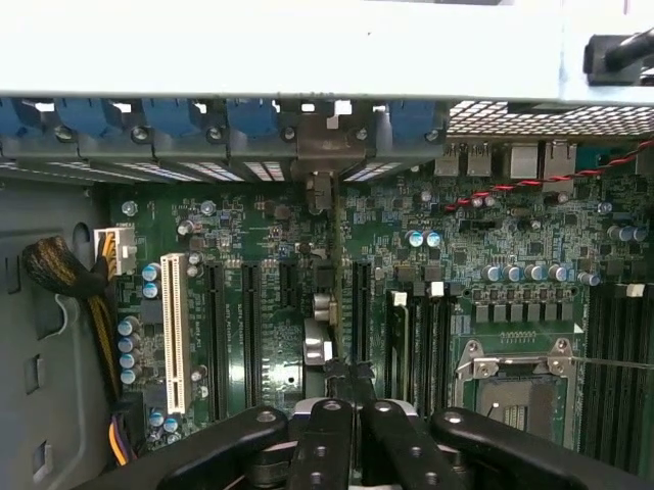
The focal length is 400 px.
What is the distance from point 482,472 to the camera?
93 millimetres

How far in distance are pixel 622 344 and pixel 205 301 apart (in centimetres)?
24.8

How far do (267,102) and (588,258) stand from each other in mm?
224

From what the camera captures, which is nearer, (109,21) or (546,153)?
(109,21)

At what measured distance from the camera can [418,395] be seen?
236mm

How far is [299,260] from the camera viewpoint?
0.226 metres

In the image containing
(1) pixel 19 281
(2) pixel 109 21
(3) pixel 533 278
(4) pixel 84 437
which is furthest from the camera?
(3) pixel 533 278

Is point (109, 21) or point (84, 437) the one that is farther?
point (84, 437)

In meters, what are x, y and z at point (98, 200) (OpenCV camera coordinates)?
(-0.122, -0.026, 0.214)

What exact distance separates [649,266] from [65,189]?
0.324 meters

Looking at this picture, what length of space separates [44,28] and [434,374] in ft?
0.758

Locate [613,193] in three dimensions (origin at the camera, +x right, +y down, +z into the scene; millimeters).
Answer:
(170, -34, 236)

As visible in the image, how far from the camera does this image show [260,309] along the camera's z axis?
0.226 meters

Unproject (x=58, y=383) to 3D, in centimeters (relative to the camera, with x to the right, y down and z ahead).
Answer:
(-12.1, 6.0, 18.0)

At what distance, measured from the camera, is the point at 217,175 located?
171 millimetres

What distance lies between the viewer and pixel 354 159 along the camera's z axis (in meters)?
0.117

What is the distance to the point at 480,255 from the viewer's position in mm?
233

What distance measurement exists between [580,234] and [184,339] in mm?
236

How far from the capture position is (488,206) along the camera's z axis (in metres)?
0.229

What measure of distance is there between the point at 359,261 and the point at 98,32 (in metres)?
0.172

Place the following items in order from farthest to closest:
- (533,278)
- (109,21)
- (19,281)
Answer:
(533,278), (19,281), (109,21)

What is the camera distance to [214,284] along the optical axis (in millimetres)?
218

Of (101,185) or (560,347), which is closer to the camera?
(101,185)
